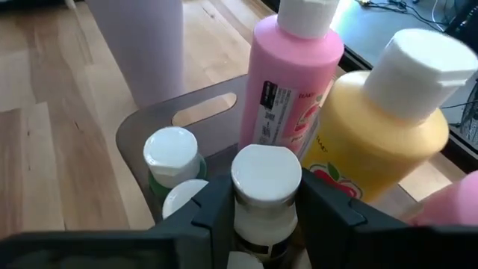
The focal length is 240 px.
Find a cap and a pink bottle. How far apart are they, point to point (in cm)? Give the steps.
Cap: pixel (427, 64), depth ≈ 7.2 cm
Pink bottle: pixel (297, 47), depth ≈ 11.6 cm
Gap in the image plane ≈ 3.6 cm
Depth gap = 11.6 - 7.2 = 4.4 cm
Distance = √(gap in the image plane² + depth gap²) = √(3.6² + 4.4²) = 5.7 cm
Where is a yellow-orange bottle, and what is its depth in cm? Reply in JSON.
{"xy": [382, 128], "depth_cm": 8.7}
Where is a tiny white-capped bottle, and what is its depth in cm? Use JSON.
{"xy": [266, 171], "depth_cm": 9.0}
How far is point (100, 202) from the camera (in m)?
0.202
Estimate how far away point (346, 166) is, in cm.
10.0
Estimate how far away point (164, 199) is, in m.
0.135
